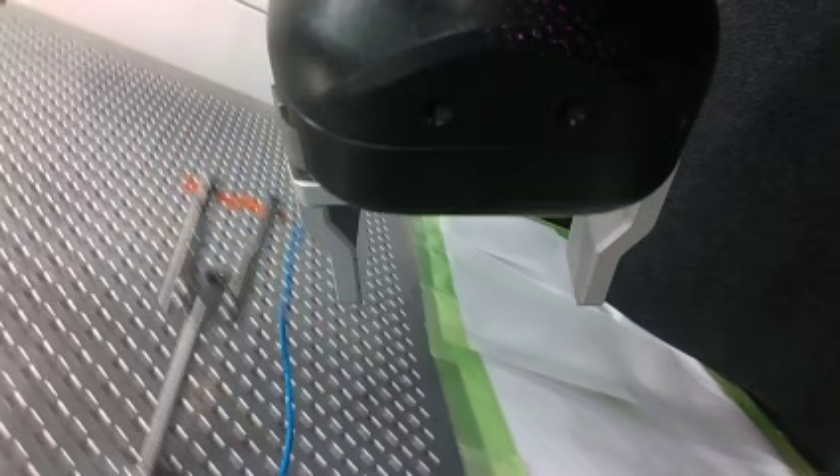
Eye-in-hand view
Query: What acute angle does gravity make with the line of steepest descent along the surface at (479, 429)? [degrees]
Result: 90°
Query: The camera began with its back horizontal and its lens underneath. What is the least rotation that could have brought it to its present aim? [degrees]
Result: 67°
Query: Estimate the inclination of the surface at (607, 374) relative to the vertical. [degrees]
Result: 84°
